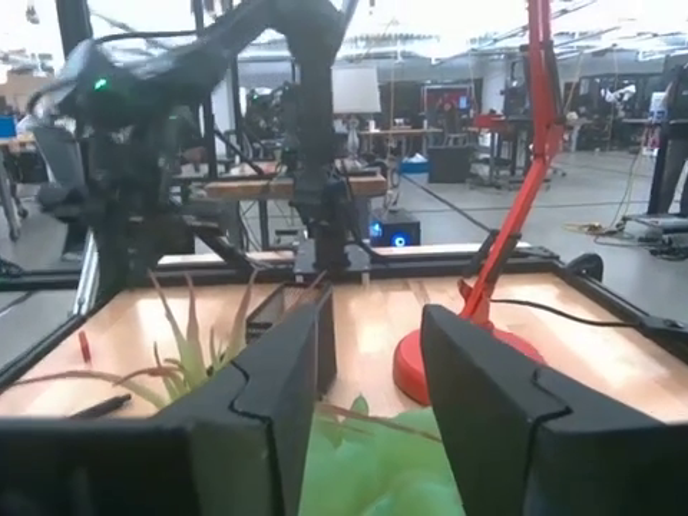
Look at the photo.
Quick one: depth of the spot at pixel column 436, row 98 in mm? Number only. 5044
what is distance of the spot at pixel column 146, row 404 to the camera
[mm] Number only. 440
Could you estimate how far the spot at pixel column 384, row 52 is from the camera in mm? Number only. 4865
